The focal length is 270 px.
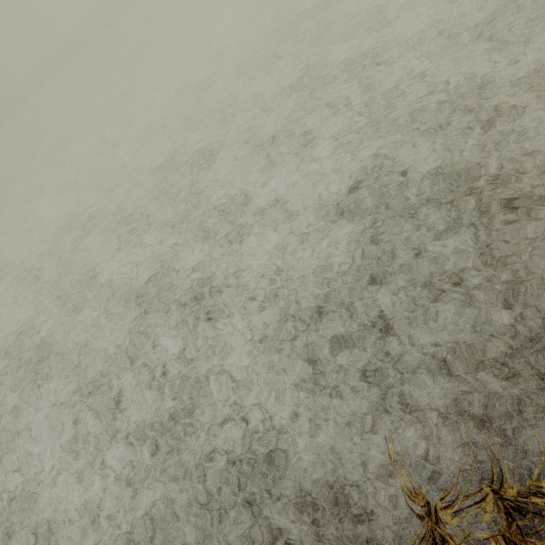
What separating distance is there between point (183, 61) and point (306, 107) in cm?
1214

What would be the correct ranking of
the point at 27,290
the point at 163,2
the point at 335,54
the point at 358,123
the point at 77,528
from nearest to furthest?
the point at 77,528 → the point at 358,123 → the point at 335,54 → the point at 27,290 → the point at 163,2

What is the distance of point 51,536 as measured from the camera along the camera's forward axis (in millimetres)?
4629

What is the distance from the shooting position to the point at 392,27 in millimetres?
7297

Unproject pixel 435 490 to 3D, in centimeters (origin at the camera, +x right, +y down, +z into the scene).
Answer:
(172, 230, 288)

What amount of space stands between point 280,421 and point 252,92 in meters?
9.87

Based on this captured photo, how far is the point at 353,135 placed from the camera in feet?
19.7

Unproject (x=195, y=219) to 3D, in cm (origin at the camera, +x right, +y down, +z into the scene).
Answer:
(-204, -141, 721)

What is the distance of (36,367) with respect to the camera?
7.20 meters

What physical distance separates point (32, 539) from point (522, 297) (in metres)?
8.57

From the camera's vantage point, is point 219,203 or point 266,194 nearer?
point 266,194

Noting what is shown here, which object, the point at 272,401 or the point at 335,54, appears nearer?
the point at 272,401

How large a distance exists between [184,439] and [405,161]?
244 inches

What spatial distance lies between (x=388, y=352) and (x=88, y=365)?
6496 mm

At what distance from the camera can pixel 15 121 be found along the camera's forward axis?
34.1 metres

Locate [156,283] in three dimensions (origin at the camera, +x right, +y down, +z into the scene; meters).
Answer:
(-2.84, 0.28, 6.65)

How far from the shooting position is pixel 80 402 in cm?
586

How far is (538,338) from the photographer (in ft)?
10.1

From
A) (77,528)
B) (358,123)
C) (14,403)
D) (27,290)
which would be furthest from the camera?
(27,290)

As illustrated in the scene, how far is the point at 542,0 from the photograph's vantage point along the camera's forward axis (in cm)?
543

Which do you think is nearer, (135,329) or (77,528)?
(77,528)

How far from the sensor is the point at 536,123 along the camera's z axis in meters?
4.29
